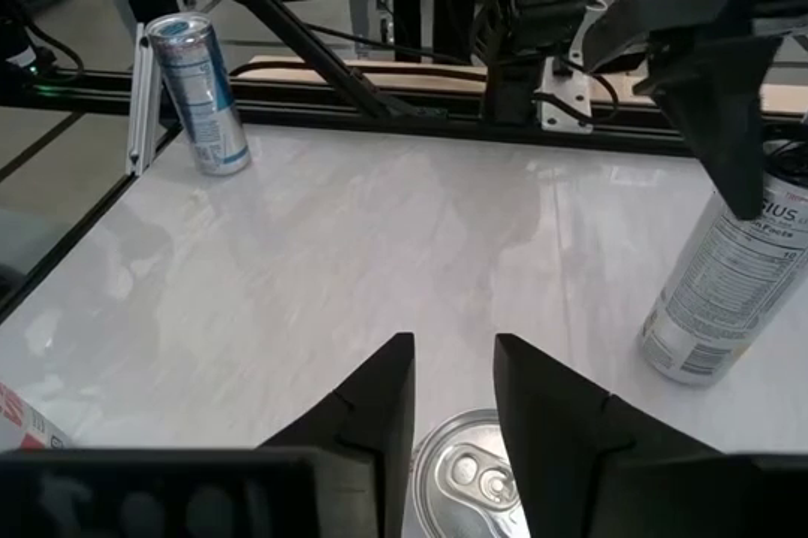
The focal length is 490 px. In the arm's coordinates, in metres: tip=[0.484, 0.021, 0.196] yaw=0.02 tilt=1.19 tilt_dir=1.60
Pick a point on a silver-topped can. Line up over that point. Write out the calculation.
Silver-topped can: pixel (472, 477)
Spot straight below the gripper: (448, 484)
Error right in the picture ≈ 0.007 m
Error up in the picture ≈ 0.002 m
Picture right, in the arm's axes = (cos(yaw), sin(yaw)) = (cos(0.02), sin(0.02)) = (1.000, 0.020)
Picture up, in the arm's axes = (-sin(yaw), cos(yaw)) = (-0.020, 1.000)
Move = error right · picture right + error up · picture up = 0.007 · (1.000, 0.020) + 0.002 · (-0.020, 1.000) = (0.007, 0.002) m
Goal = tip + move = (0.484, 0.021) + (0.007, 0.002) = (0.491, 0.023) m
Length of the move = √(0.007² + 0.002²) = 0.007 m
Lined up already (within 0.02 m)? 0.007 < 0.02, so yes
